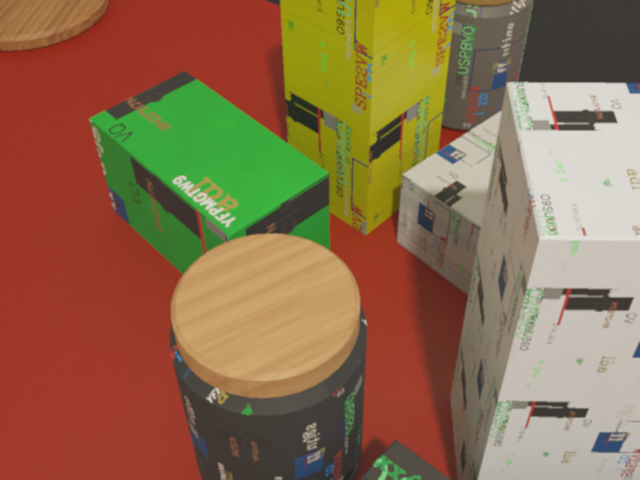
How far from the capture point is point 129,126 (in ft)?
1.541

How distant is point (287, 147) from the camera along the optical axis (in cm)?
45.5

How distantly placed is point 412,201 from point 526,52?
595 millimetres

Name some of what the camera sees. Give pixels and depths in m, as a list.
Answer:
- jar (271, 360): 0.304 m

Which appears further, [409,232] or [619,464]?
[409,232]

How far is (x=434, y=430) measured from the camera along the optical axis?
418 mm

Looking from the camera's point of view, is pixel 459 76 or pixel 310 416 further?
pixel 459 76

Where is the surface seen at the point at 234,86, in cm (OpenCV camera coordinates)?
(-6.4, -11.4, 62.0)

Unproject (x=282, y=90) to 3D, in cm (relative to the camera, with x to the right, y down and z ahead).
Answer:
(-2.8, -11.0, 61.6)

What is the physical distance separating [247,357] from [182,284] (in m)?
0.045

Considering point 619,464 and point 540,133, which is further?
point 619,464

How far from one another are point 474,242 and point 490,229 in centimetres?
13.2

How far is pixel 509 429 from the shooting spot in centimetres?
31.2

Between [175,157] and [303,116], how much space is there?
8.3cm

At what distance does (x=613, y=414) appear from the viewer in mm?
302

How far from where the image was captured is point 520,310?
26.2cm

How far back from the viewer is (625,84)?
0.286 meters

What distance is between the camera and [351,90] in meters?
0.444
